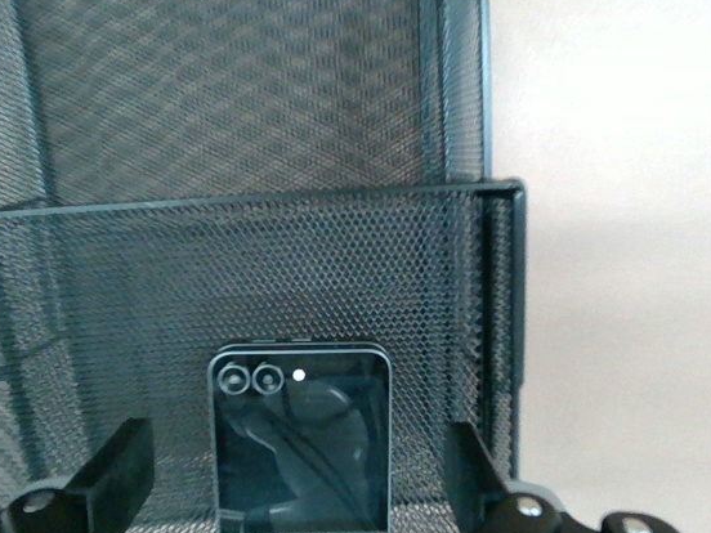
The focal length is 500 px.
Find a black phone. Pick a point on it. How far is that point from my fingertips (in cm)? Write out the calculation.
Where the fingertips would meet: at (303, 434), depth ≈ 16.4 cm
Black phone: at (300, 408), depth ≈ 19.5 cm
Ahead = object depth − fingertip depth = 19.5 − 16.4 = 3.1 cm
Right of the fingertips ≈ -0.3 cm
Down from the fingertips ≈ 0.1 cm
Total distance = √(ahead² + right² + down²) = √(3.1² + (-0.3)² + 0.1²) = 3.1 cm
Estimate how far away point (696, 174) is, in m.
0.330
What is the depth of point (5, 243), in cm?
26.2
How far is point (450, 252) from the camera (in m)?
0.228
